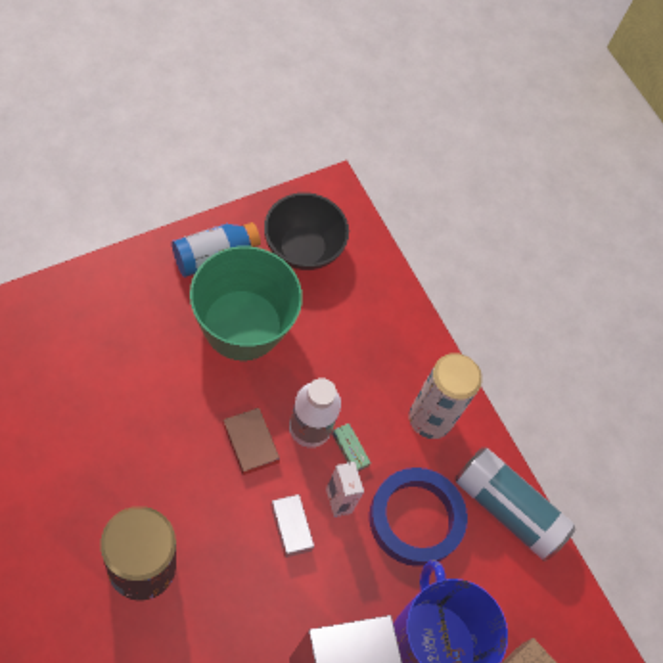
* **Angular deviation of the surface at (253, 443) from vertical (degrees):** 90
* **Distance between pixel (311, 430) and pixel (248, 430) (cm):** 8
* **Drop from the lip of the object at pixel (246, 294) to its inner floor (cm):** 8
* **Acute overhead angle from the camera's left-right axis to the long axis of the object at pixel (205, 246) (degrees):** 25
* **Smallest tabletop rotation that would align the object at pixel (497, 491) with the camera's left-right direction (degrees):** 42
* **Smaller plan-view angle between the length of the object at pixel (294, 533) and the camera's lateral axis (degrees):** 74
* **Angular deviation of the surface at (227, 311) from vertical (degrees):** 90
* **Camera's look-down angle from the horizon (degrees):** 63
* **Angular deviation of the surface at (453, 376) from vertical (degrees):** 90
